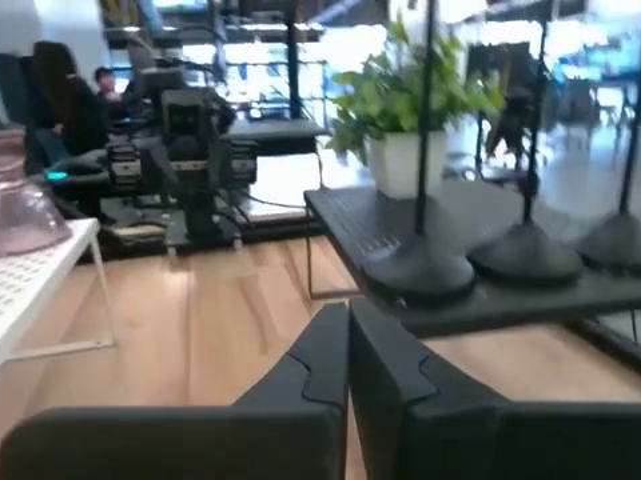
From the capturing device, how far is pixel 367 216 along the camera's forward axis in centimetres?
40.0

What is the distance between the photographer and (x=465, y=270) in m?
0.25

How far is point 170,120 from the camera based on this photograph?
52.1cm

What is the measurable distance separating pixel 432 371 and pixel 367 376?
0.02 m

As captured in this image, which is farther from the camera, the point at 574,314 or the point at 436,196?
the point at 436,196

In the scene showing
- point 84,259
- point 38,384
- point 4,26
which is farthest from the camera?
point 4,26

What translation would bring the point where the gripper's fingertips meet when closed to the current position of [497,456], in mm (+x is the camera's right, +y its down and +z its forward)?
(9, 1, -69)

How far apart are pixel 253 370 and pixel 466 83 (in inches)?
12.79

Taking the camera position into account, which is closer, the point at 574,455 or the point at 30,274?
the point at 574,455

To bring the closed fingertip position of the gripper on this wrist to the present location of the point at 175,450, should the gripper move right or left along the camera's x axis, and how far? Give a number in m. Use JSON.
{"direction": "left", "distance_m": 0.019}

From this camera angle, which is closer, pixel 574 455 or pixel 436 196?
pixel 574 455

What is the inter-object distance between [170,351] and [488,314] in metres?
0.33

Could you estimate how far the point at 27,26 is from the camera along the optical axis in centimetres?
410.1

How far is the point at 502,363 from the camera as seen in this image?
16.01 inches

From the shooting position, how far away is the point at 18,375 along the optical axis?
1.313 ft

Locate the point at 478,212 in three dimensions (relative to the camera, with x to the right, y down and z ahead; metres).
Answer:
(0.145, -0.025, 0.401)

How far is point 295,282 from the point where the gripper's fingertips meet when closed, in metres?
0.48

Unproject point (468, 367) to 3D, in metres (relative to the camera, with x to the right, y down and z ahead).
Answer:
(0.137, 0.119, 0.404)

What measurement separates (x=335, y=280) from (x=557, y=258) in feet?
1.17

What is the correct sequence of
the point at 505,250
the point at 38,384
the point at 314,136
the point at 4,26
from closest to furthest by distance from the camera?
the point at 505,250, the point at 38,384, the point at 314,136, the point at 4,26

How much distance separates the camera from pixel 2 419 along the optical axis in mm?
345

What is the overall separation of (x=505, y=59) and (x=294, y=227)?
4.30 m

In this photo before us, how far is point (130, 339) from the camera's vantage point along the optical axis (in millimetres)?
460

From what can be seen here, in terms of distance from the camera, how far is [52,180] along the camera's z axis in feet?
3.40

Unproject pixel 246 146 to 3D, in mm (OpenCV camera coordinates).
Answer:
(-97, -122, 559)

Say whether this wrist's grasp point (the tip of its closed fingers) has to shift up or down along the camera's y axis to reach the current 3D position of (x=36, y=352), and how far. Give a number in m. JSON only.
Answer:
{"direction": "down", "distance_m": 0.098}

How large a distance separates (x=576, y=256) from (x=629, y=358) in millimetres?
217
